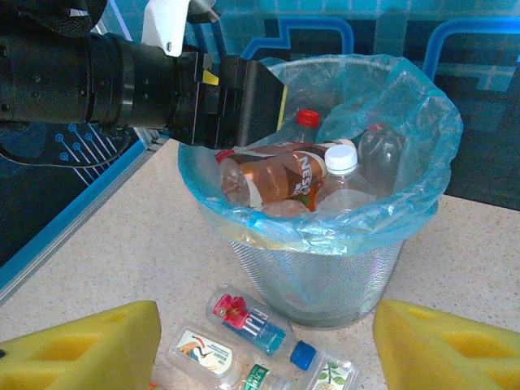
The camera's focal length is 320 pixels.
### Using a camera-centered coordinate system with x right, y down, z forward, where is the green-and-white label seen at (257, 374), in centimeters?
(-0.5, 21.4, 38.5)

